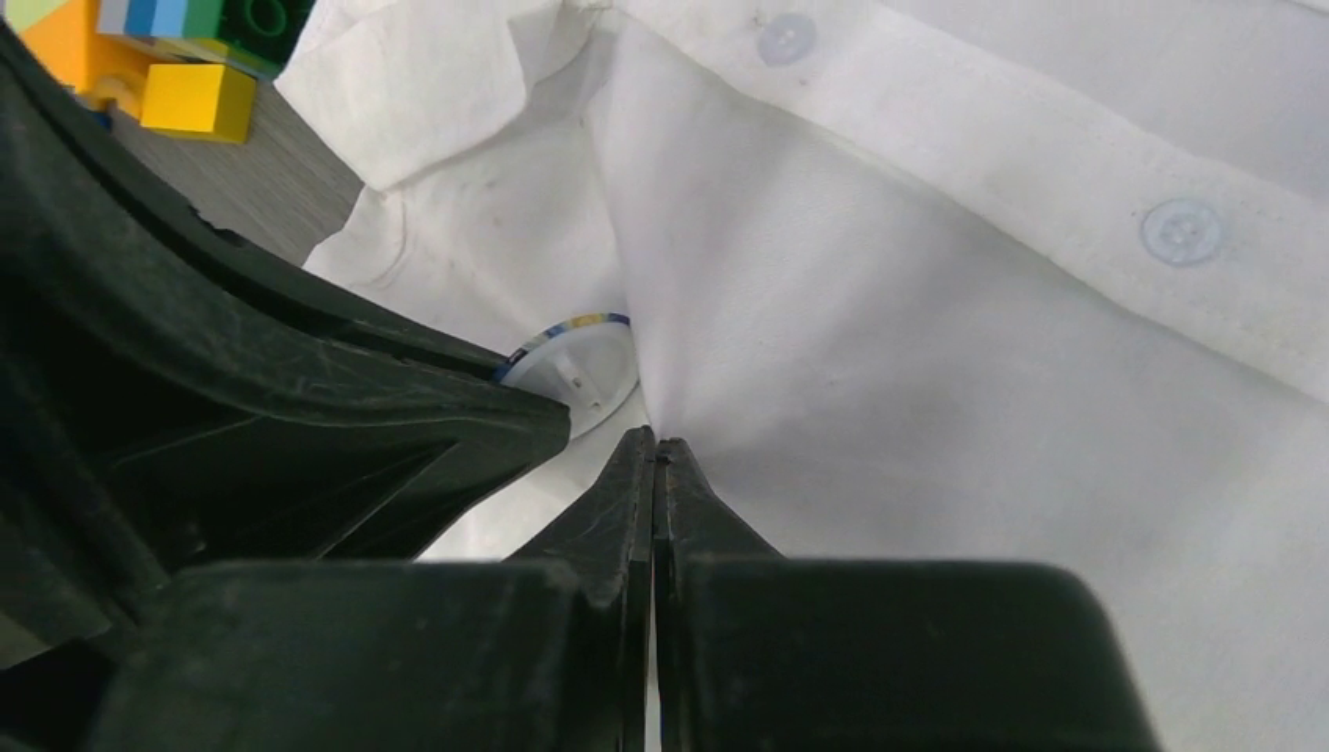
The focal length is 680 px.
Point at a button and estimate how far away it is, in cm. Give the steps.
Position in the image: (1184, 226)
Opposite edges: (1182, 199), (1182, 265)
Span in the image = 265 − 199 = 66 px
Physical span ≈ 1.2 cm
Distance = focal length × physical span ÷ span in the image = 680 × 1.2 ÷ 66 = 12.4 cm
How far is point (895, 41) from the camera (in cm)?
14.0
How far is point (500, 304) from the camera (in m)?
0.189
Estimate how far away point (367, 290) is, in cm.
20.8
